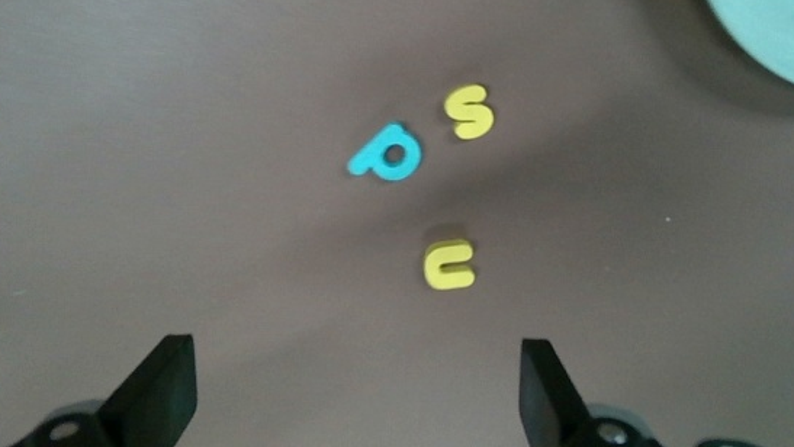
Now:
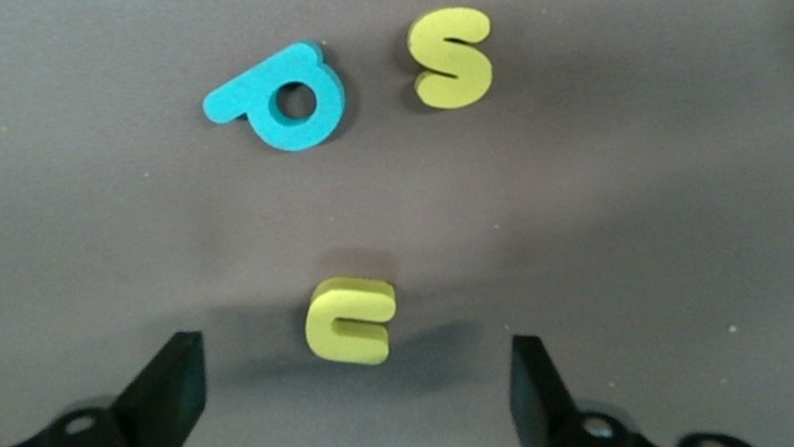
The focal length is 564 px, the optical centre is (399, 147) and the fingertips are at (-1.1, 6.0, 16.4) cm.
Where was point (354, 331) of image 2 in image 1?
[452, 269]
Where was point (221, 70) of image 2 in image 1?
[351, 147]
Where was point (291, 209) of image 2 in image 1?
[403, 211]
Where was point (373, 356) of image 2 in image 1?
[466, 280]
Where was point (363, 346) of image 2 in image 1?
[459, 276]
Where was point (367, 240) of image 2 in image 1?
[448, 218]
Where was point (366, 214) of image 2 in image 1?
[444, 204]
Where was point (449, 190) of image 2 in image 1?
[485, 180]
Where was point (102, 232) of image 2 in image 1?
[303, 248]
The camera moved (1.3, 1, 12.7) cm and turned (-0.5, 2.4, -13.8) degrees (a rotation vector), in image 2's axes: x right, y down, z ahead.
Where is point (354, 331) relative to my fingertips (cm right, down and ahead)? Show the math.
Match in image 1: (452, 269)
Lens distortion: small
Without the rotation = (452, 269) rotated by (0.5, -2.4, 13.8) degrees = (399, 270)
Disparity in y = 270 - 331 = -61 px
Pixels from centre = 270 - 147 = 123 px
Depth = (focal length * move down - pixels from centre * move ahead) / disparity = (564 * 1 - 123 * 12.7) / (-61) = (564 - 1562.1) / (-61) = -998.1 / (-61) = 16.4 cm
Right of the camera = (x - centre x) * depth / focal length = (354 - 399) * 16.4 / 564 = -1.3 cm
Down from the camera = (y - centre y) * depth / focal length = (331 - 147) * 16.4 / 564 = 5.4 cm
Offset = (right, down, depth) - fingertips = (-1.3, 5.4, 16.4) - (-1.1, 6.0, 16.4) = (-0.2, -0.6, 0.0) cm
Between the fingers? yes
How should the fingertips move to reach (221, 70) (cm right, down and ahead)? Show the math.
Match in image 1: (351, 147)
Lens distortion: small
Without the rotation = (351, 147) rotated by (0.5, -2.4, 13.8) degrees = (329, 128)
Disparity in x = 329 - 221 = 108 px
Pixels from centre = 329 - 399 = -70 px
Depth = (focal length * move right - pixels from centre * move ahead) / disparity = (564 * 1.3 - (-70) * 12.7) / 108 = (733.2 - (-889)) / 108 = 1622.2 / 108 = 15.0 cm
Right of the camera = (x - centre x) * depth / focal length = (221 - 399) * 15.0 / 564 = -4.7 cm
Down from the camera = (y - centre y) * depth / focal length = (70 - 147) * 15.0 / 564 = -2.0 cm
Offset = (right, down, depth) - fingertips = (-4.7, -2.0, 15.0) - (-1.1, 6.0, 16.4) = (-3.6, -8.0, -1.4) cm
Between the fingers? no
